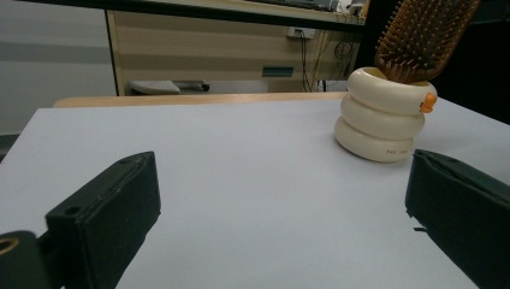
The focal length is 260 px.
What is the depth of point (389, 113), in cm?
29.7
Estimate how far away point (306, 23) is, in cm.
122.0
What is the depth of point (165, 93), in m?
1.846
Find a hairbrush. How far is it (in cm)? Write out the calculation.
Position in the image: (427, 25)
Edge pixels: (392, 17), (453, 50)
Apparent size = √((453 - 392)² + (50 - 17)²) = 69 px
Actual size ≈ 8.2 cm
Distance = focal length · actual size / apparent size = 260 · 8.2 / 69 = 30.9 cm
